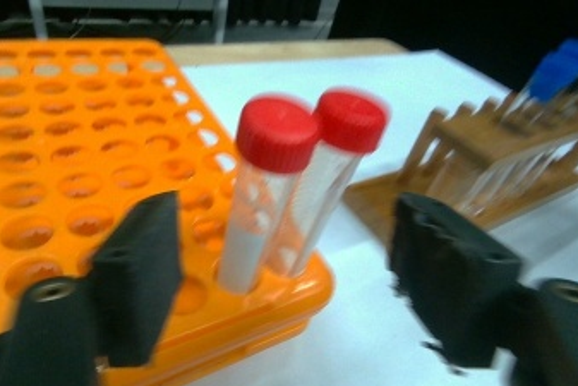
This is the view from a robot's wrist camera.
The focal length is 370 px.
Verify: width of the red screw cap @ (x=278, y=134) > 0.3 in? -> Yes
Which of these two is further from the camera: the orange plastic rack, the red screw cap @ (x=278, y=134)? -> The orange plastic rack
